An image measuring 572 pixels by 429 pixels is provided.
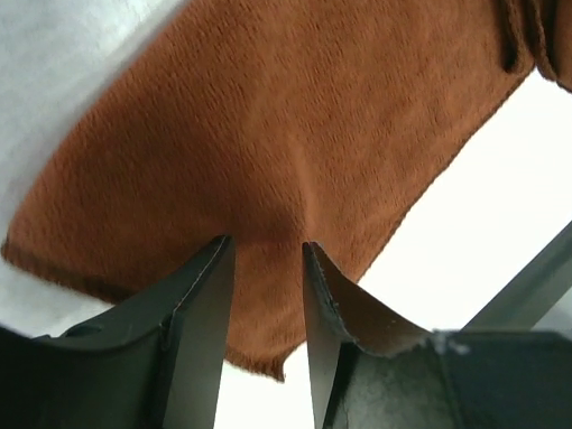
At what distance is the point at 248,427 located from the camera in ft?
0.770

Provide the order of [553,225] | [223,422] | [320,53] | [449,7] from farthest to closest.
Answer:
[553,225]
[223,422]
[449,7]
[320,53]

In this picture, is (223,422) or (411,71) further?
(223,422)

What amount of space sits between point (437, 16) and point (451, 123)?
52 mm

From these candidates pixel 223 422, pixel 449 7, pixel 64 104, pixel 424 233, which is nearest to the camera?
pixel 64 104

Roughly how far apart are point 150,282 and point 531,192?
0.266 m

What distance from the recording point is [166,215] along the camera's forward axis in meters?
0.136

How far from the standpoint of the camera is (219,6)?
0.114 meters

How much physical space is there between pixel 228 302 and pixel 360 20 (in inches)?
3.92

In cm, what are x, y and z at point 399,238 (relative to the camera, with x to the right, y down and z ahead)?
(5.9, 1.2, 23.1)

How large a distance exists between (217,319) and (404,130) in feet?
0.370

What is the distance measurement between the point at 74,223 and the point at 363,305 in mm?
81

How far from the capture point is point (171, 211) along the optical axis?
0.136m

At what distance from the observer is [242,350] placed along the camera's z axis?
19.0 centimetres

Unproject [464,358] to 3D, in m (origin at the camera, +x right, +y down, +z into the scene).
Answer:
(0.013, 0.010, 0.032)

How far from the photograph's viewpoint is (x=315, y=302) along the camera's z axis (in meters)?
0.096

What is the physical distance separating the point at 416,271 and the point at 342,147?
0.124 metres

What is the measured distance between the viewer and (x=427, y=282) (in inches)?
10.84

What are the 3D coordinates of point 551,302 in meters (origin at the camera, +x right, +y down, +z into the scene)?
(0.278, 0.093, 0.464)

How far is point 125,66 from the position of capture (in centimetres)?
11.4

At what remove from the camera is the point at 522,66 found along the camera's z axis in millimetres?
198

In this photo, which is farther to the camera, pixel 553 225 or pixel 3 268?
pixel 553 225
